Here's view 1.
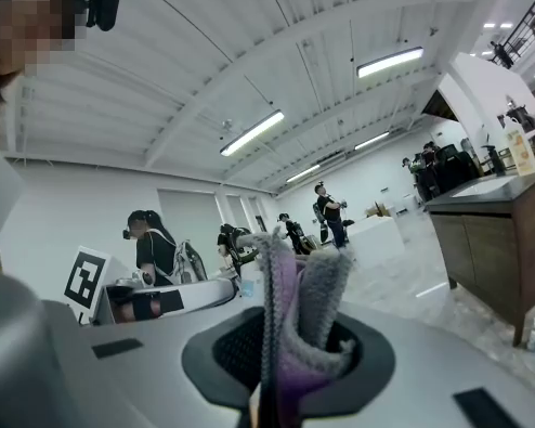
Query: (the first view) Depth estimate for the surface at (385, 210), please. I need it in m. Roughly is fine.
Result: 4.3
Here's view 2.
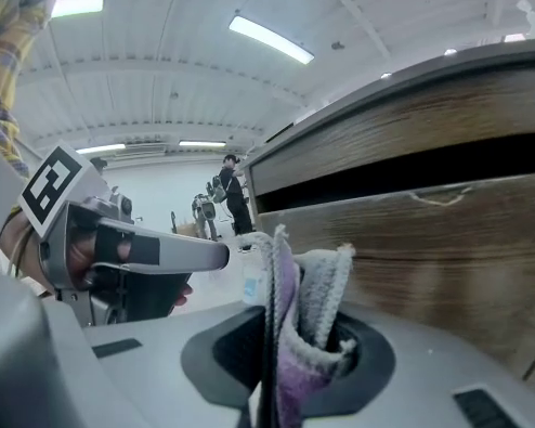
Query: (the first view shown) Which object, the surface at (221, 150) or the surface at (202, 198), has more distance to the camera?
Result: surface at (202, 198)
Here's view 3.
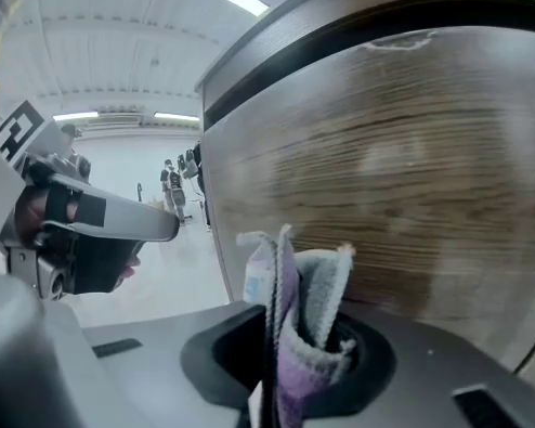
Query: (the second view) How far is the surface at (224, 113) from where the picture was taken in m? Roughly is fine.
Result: 3.3
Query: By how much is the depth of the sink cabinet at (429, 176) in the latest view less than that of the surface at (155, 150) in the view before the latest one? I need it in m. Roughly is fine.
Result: 3.6
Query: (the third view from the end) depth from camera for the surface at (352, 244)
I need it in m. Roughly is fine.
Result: 2.2
